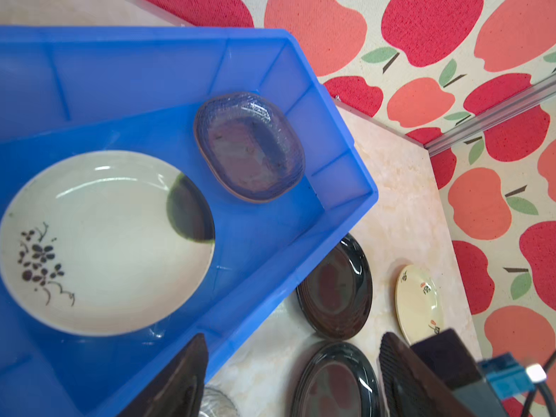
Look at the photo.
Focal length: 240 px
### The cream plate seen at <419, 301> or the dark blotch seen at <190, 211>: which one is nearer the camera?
dark blotch

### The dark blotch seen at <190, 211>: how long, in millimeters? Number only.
66

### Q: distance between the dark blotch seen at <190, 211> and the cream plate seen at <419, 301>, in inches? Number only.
17.8

